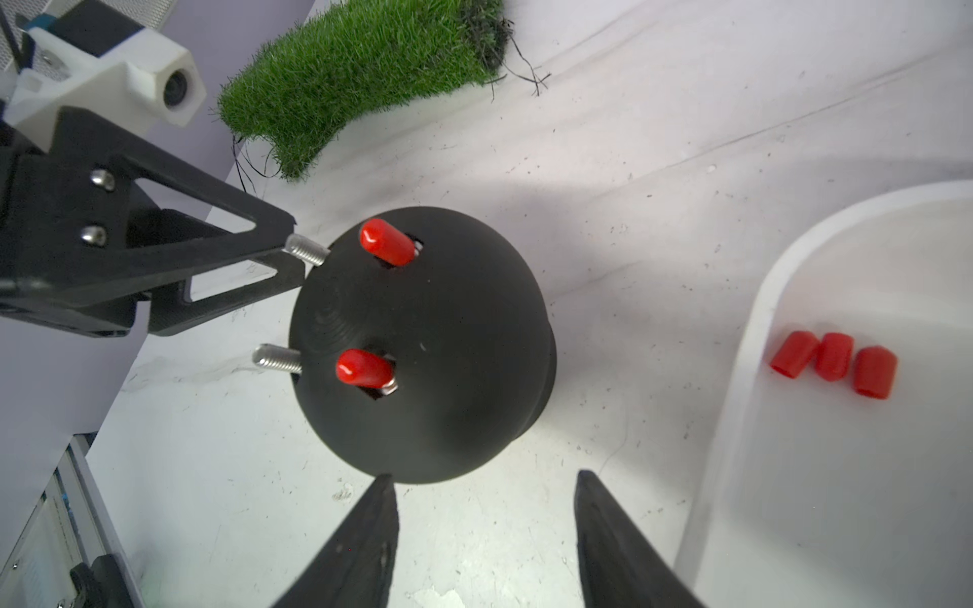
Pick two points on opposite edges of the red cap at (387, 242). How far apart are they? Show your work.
Real size: about 2.0 cm
Opposite edges: (361, 228), (414, 257)
Apparent size = sqrt((414 - 361)^2 + (257 - 228)^2) = 60 px
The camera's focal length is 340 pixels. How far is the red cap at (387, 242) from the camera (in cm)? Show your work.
Distance = focal length * real size / apparent size = 340 * 2.0 / 60 = 11.3 cm
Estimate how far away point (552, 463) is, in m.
0.184
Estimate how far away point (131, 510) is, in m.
0.345
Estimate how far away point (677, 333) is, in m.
0.175
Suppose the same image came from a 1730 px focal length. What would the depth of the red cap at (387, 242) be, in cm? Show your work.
Distance = focal length * real size / apparent size = 1730 * 2.0 / 60 = 57.7 cm
